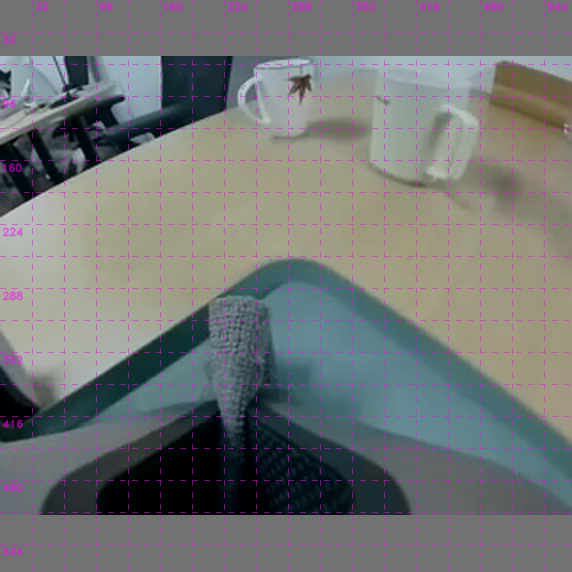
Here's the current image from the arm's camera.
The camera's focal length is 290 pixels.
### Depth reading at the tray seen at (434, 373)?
It's roughly 150 mm from the lens.

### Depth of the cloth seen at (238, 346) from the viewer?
Maybe 111 mm.

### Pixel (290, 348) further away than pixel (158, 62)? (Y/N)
N

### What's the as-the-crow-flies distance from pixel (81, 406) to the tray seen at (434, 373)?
~192 mm

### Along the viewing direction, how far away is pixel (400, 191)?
Roughly 265 mm.

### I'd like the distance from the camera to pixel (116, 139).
Roughly 541 mm.

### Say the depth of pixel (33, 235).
The depth is 244 mm.

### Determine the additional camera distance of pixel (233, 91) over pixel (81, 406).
Looks like 930 mm.

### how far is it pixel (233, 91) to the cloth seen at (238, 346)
Best guess: 1289 mm.

